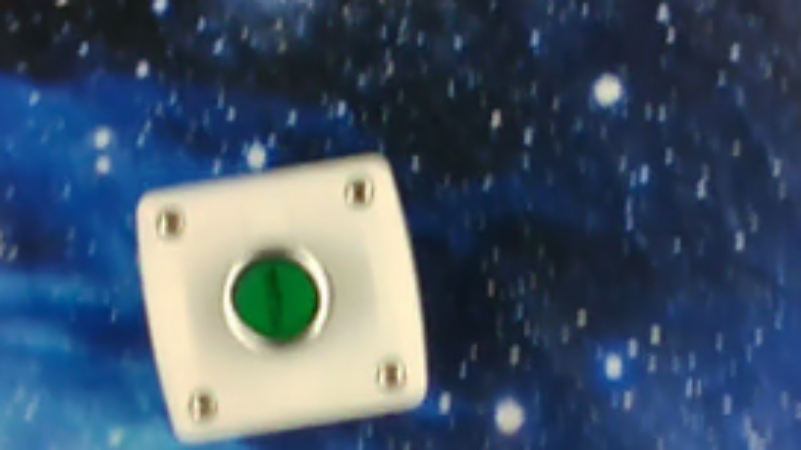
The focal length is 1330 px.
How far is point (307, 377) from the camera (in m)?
0.374
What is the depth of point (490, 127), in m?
0.438
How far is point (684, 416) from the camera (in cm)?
44.3
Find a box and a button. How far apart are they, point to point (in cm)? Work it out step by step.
Box: at (334, 222), depth ≈ 37.0 cm
Button: at (272, 295), depth ≈ 36.2 cm
Gap across the image ≈ 2.6 cm
Depth gap = 37.0 - 36.2 = 0.8 cm
Distance = sqrt(gap across the image^2 + depth gap^2) = sqrt(2.6^2 + 0.8^2) = 2.7 cm
